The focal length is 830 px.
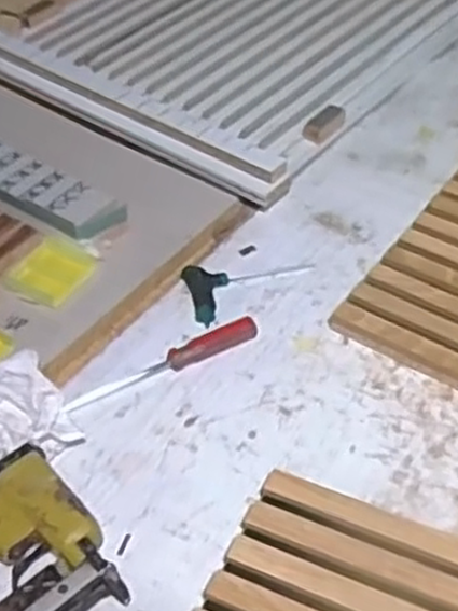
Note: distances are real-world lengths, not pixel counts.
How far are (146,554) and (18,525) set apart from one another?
0.10 m

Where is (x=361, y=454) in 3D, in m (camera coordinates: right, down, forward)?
(0.109, 0.122, 0.667)

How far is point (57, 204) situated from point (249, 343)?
241mm

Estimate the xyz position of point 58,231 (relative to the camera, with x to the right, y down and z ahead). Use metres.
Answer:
(-0.166, -0.072, 0.831)

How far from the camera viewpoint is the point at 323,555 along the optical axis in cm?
58.6

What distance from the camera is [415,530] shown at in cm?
59.2

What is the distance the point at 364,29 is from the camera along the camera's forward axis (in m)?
1.09

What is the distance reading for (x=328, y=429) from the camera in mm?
686

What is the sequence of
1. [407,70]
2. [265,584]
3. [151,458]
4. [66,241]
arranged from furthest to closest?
[407,70]
[66,241]
[151,458]
[265,584]

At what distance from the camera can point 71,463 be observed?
26.81 inches

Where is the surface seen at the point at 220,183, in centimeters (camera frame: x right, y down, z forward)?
(-0.8, -12.7, 87.4)

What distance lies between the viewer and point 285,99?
39.26 inches

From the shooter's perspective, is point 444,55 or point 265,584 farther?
point 444,55

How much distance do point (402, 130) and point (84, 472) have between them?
543mm

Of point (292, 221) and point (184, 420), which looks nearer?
point (184, 420)

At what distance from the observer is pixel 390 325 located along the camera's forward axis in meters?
0.73

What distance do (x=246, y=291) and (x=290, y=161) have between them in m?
0.19

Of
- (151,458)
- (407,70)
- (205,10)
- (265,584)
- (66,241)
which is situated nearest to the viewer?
(265,584)

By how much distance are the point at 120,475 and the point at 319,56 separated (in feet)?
2.08

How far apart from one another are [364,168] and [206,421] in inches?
14.68

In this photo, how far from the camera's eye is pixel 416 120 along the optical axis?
0.97 m

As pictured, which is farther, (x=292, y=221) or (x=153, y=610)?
(x=292, y=221)

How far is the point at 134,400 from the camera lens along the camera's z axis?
72.2 centimetres
